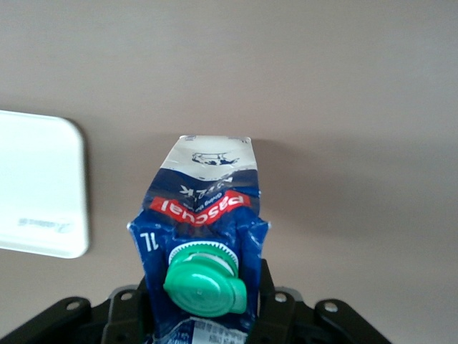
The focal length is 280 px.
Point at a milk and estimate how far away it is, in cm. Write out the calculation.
Pixel: (204, 237)
Opposite edges: (134, 239), (263, 239)
Size in the image = 263 − 134 = 129 px
Real size ≈ 5.7 cm
Distance from the camera = focal length × real size / size in the image = 280 × 5.7 / 129 = 12.4 cm
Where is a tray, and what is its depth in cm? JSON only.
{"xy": [39, 183], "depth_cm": 39.5}
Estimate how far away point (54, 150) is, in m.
0.38
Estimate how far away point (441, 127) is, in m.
0.33
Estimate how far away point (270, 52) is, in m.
0.33
